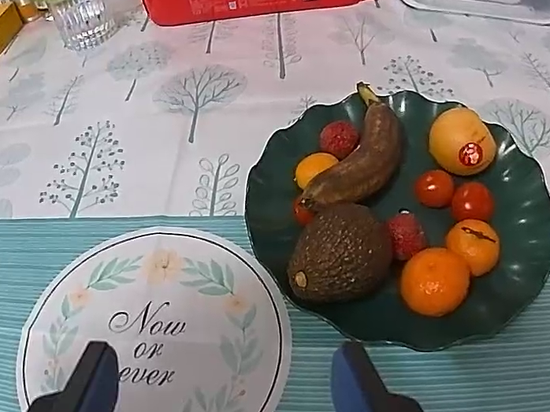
(1) Which side edge of the image does the small yellow fruit at pixel x=460, y=141 manage to be nearer to than the avocado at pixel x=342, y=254, left or right?
Solution: right
(2) Putting the browned banana and the small yellow fruit at pixel x=460, y=141 in a lunchbox without changing their sideways order in the image, on which side does the small yellow fruit at pixel x=460, y=141 end up: right or left?
Solution: right
(3) If the robot kept only the right half of the image, would the browned banana still be visible?
Solution: yes
